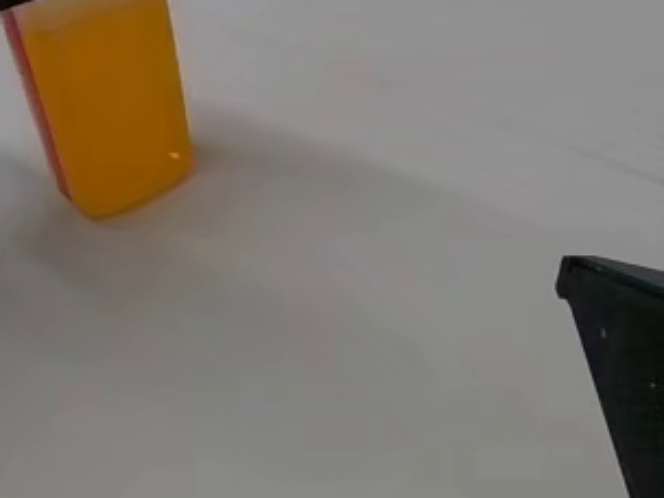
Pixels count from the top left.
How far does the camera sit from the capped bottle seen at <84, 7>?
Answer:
Approximately 27.6 centimeters.
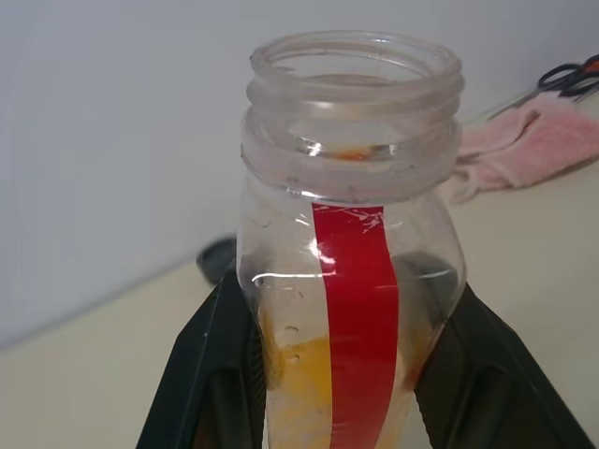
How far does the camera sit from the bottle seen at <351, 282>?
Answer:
Approximately 6.0 centimeters.
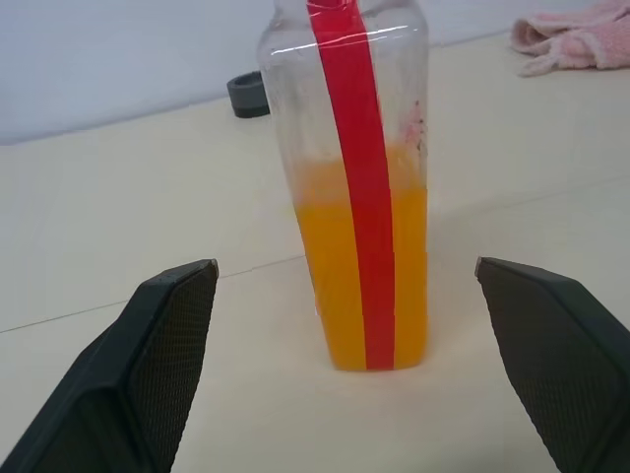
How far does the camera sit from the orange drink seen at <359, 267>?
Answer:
Approximately 12.9 centimeters.
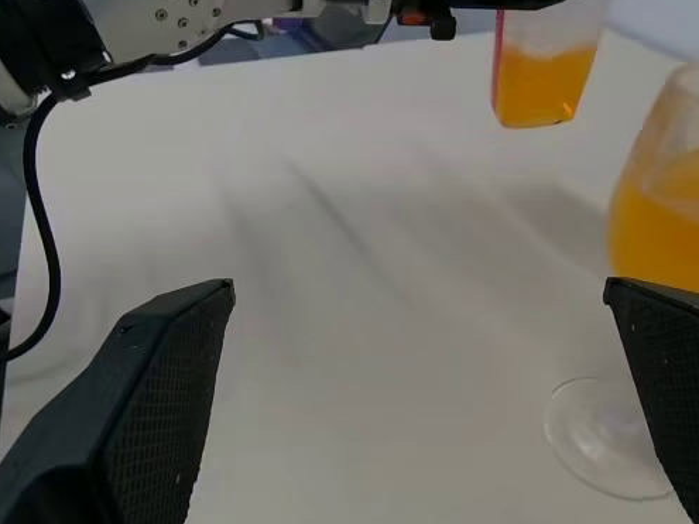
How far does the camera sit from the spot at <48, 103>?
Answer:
Approximately 25.6 centimeters.
